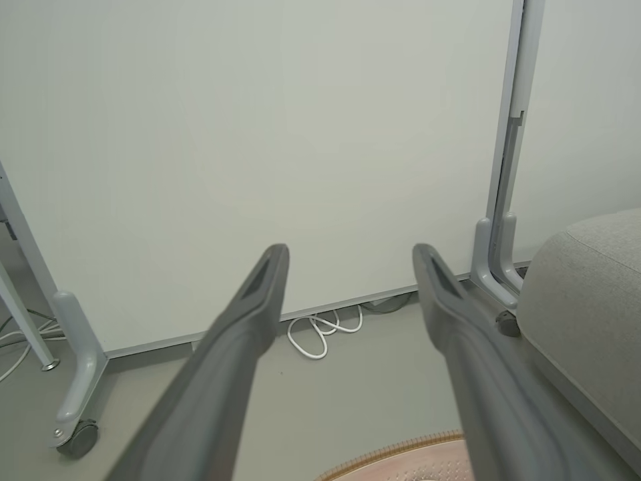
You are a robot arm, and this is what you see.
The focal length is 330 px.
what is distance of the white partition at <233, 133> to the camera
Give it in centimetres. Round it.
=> approximately 62 centimetres
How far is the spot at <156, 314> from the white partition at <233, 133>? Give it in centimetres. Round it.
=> approximately 43 centimetres
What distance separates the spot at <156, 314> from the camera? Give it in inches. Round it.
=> approximately 30 inches
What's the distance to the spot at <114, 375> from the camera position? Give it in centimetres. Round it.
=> approximately 81 centimetres
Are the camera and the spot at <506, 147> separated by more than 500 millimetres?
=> yep
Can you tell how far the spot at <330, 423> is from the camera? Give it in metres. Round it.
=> approximately 0.63 metres
